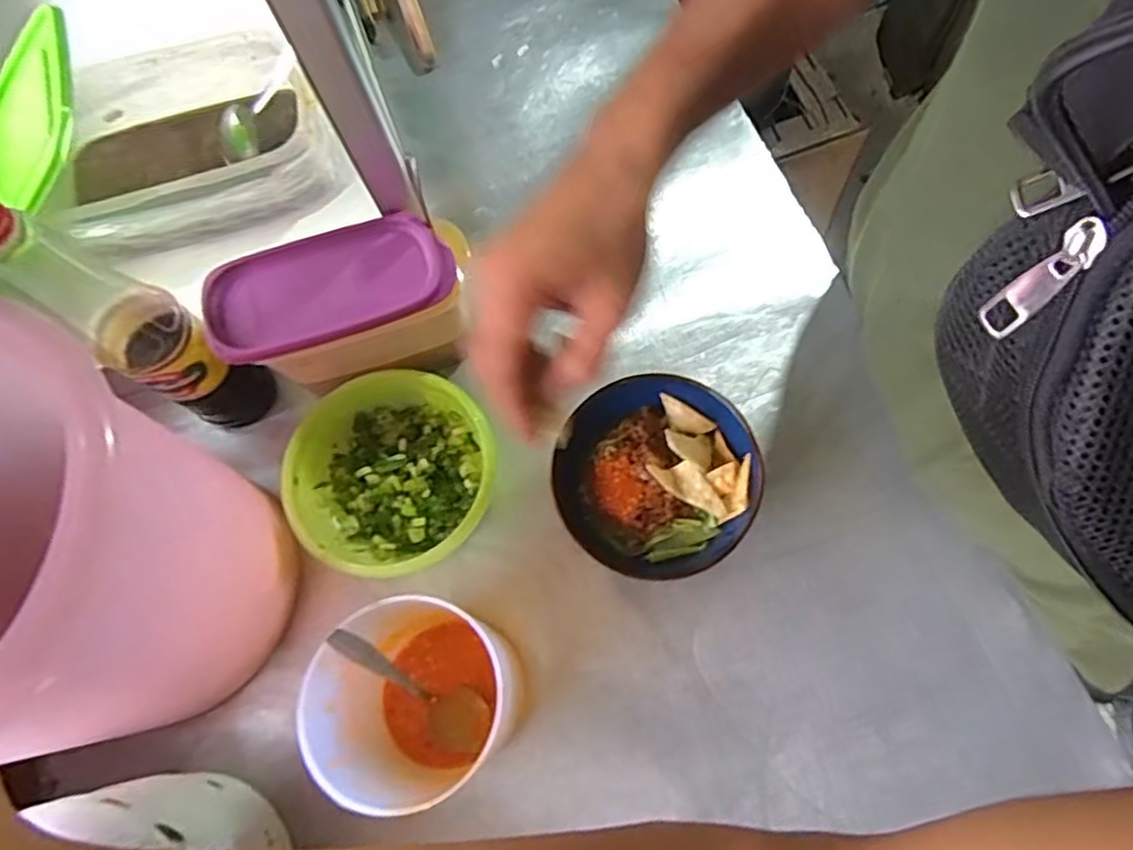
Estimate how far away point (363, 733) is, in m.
0.396
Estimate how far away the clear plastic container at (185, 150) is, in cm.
60.0
